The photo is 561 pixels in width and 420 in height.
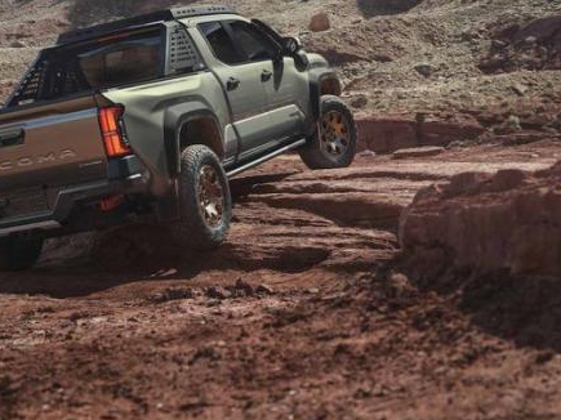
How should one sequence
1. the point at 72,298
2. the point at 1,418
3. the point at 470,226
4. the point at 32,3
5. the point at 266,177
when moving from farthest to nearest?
the point at 32,3, the point at 266,177, the point at 72,298, the point at 470,226, the point at 1,418

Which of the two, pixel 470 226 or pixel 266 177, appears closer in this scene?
pixel 470 226

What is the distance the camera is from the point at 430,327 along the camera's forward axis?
5.50 metres

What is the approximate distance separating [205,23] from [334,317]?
402 centimetres

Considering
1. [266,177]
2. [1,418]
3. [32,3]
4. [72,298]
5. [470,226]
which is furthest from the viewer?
[32,3]

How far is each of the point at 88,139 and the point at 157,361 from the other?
2.36 m

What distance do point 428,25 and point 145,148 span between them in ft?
72.1

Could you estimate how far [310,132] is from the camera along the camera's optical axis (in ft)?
35.4

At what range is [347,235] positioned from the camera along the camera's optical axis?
27.3 ft

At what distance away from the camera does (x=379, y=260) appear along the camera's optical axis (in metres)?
7.53

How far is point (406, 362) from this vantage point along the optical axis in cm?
513

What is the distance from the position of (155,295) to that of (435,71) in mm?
16650

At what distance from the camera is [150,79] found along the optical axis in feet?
28.3

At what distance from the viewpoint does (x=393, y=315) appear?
5.88 m

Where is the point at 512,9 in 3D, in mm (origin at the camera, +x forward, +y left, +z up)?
(27814, -5730, 4958)

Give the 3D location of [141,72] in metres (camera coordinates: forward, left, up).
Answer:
(9.06, 1.12, 1.11)

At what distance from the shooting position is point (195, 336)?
616cm

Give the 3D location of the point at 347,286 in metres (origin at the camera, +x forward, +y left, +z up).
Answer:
(6.72, -0.40, -0.45)

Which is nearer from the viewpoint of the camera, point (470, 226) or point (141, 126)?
point (470, 226)

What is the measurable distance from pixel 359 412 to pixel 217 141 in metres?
4.54

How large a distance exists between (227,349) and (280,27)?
29.0 m

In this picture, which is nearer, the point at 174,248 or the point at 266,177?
the point at 174,248

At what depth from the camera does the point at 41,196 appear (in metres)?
7.89
